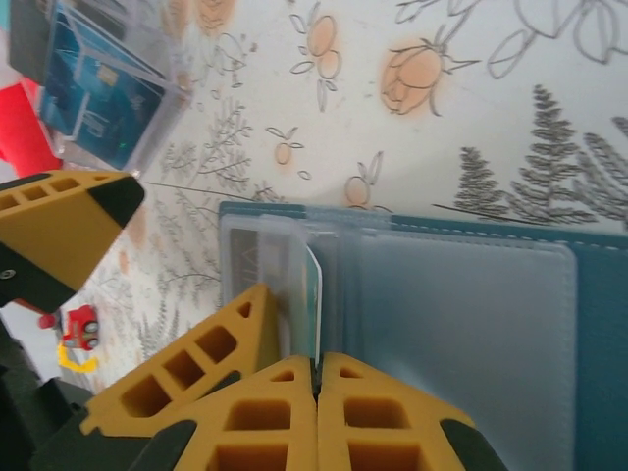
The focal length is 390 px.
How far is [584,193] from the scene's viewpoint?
77mm

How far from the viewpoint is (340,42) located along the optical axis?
119 mm

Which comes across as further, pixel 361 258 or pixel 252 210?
pixel 252 210

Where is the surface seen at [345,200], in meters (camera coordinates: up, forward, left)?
(0.011, 0.125, -0.010)

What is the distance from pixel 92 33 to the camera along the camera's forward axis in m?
0.177

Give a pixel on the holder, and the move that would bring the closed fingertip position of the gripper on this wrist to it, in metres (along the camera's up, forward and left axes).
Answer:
[589, 325], offset (0.016, -0.016, -0.055)

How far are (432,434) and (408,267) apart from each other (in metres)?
0.051

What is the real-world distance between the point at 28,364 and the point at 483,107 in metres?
0.177

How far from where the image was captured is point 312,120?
0.132 meters

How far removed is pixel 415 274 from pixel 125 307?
0.979 ft

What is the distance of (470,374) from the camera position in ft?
0.312

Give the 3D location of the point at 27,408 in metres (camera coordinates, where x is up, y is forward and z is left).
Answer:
(-0.056, 0.124, 0.093)

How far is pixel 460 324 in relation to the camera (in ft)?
0.314

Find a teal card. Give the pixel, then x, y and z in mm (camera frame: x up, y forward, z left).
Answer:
(312, 295), at (-19, 118, 1)

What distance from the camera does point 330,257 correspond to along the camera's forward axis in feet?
0.393

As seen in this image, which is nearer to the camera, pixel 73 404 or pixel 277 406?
pixel 277 406

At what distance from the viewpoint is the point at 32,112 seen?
0.417 meters

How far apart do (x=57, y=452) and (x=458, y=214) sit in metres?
0.112

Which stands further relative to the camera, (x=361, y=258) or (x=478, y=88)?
(x=361, y=258)
